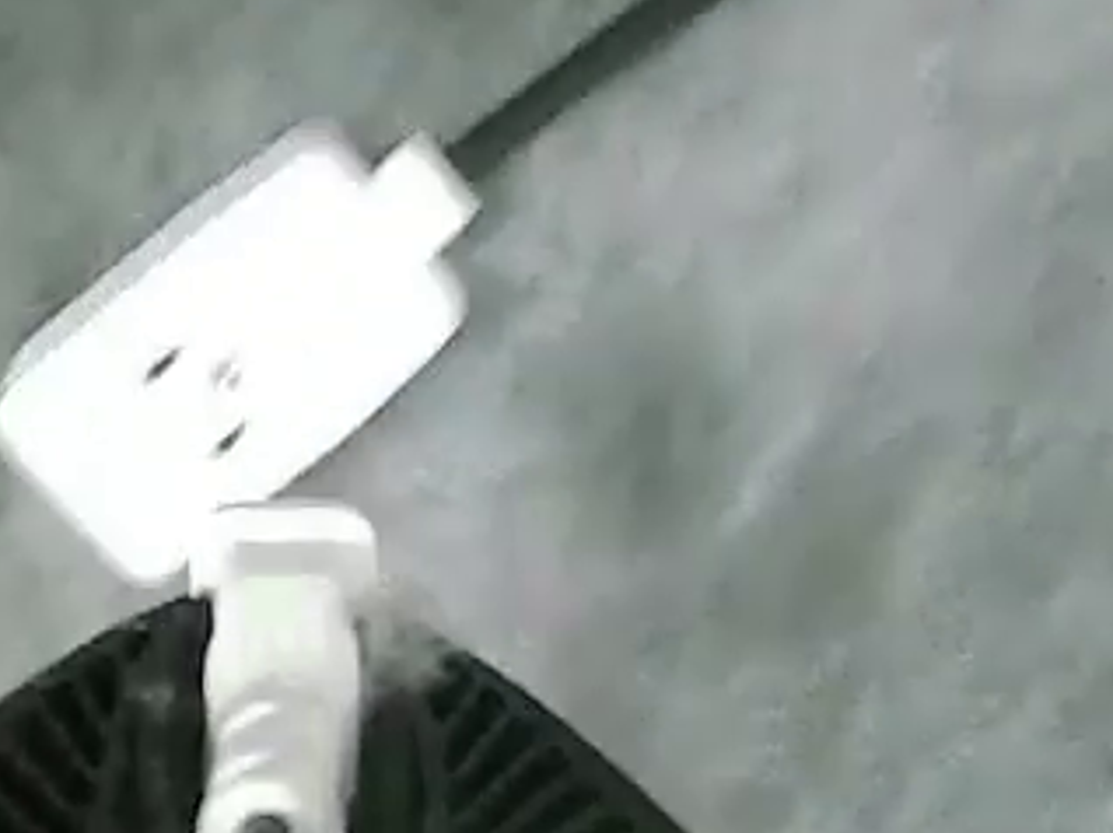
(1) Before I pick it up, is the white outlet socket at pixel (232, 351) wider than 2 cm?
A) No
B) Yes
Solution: B) Yes
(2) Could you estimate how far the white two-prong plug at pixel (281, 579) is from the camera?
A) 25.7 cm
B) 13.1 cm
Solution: B) 13.1 cm
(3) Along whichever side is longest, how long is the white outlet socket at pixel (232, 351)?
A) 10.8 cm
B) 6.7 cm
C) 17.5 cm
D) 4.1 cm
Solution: B) 6.7 cm
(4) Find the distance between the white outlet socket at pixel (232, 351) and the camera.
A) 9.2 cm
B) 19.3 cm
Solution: B) 19.3 cm
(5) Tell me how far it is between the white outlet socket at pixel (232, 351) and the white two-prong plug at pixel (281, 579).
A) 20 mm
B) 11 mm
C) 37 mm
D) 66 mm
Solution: D) 66 mm
